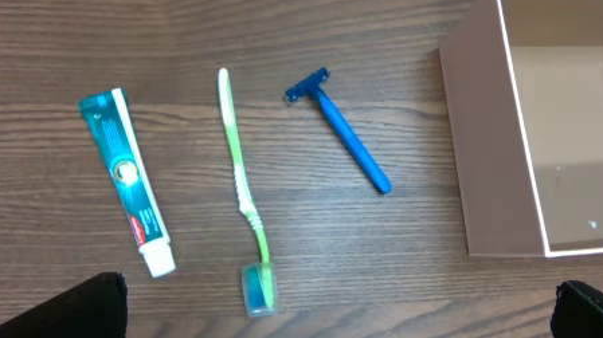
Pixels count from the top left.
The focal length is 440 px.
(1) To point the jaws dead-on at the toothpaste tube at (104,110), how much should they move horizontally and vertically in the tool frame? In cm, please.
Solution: Left 17.8 centimetres; down 5.0 centimetres.
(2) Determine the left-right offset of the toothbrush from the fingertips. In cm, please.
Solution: Left 5.9 centimetres.
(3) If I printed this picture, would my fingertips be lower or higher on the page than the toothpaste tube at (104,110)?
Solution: Lower.
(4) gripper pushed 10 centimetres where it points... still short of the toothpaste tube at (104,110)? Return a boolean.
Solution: True
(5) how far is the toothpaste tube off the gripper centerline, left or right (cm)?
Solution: Left 17.8 centimetres.
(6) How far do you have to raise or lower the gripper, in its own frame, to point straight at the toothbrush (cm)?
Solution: Down 17.0 centimetres.
